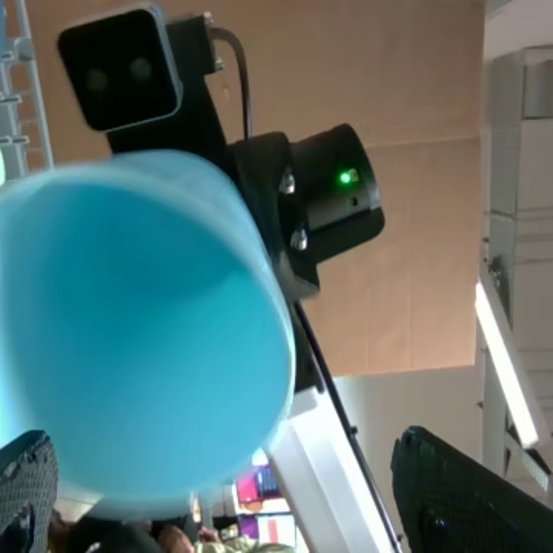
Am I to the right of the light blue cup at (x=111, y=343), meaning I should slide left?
Yes

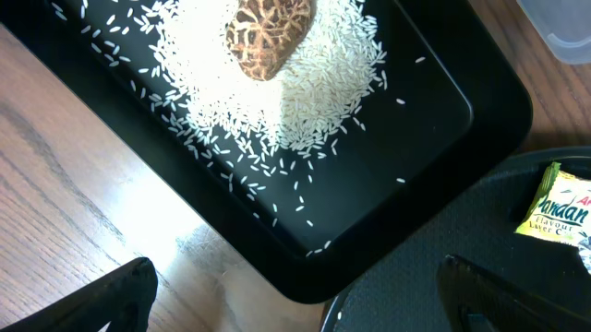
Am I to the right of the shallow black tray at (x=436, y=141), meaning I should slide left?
No

